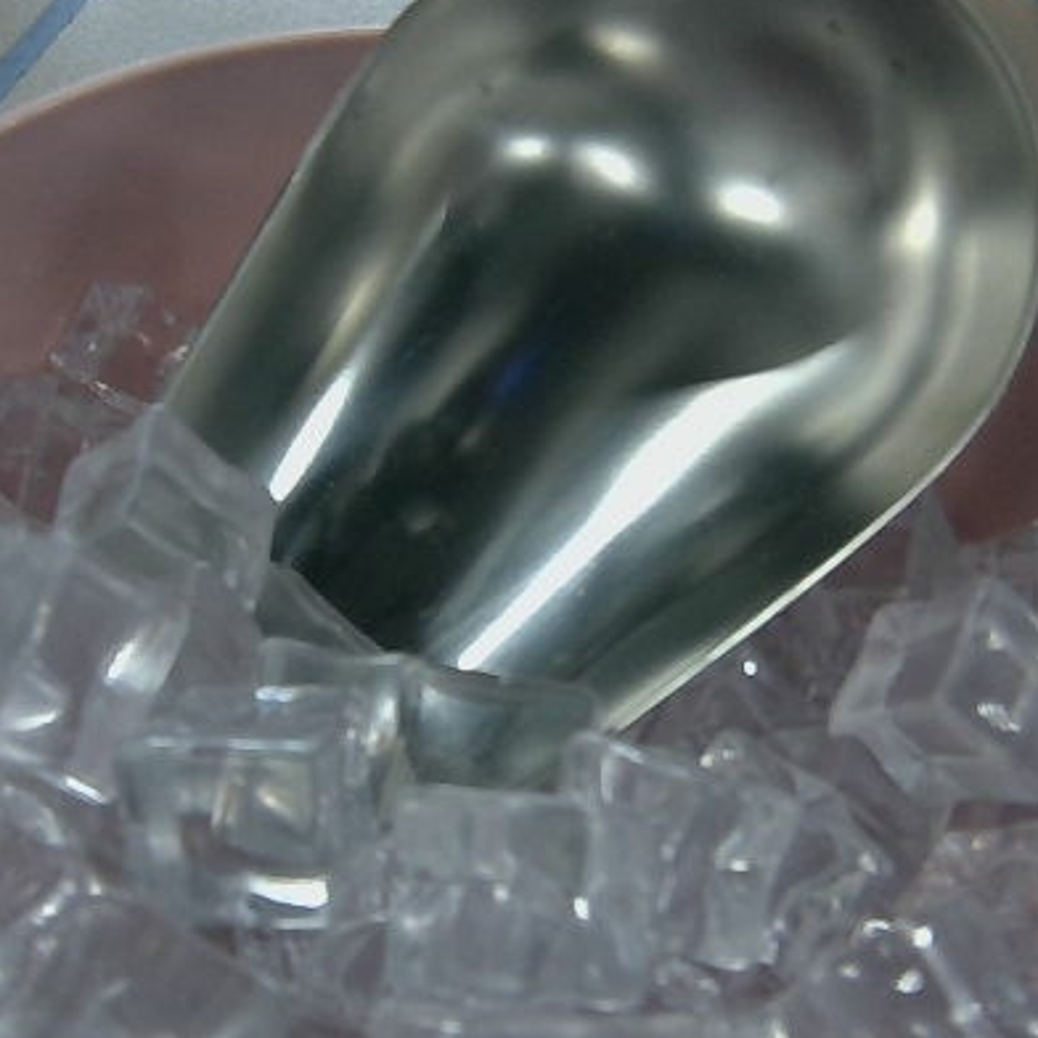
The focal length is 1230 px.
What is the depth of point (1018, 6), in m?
0.471
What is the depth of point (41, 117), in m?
0.199
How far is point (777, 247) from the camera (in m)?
0.153
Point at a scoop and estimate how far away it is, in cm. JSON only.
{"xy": [639, 282], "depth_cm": 15.1}
